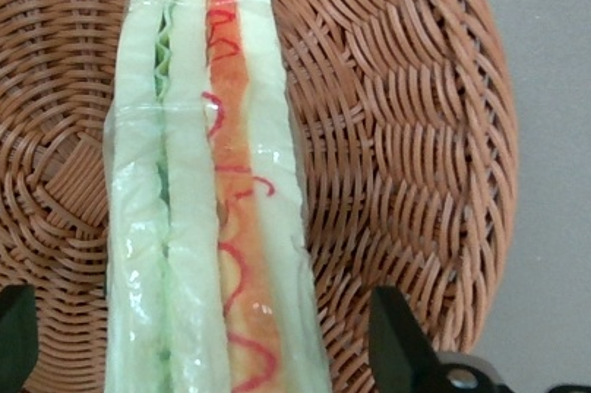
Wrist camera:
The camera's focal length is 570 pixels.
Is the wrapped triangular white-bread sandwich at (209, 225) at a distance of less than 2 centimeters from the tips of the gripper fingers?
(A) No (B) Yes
A
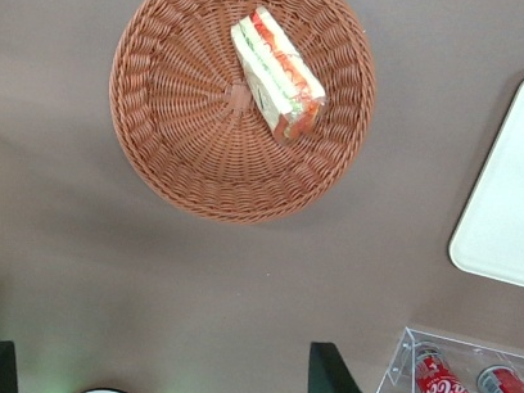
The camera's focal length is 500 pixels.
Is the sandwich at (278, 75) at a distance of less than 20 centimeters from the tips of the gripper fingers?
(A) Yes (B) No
B
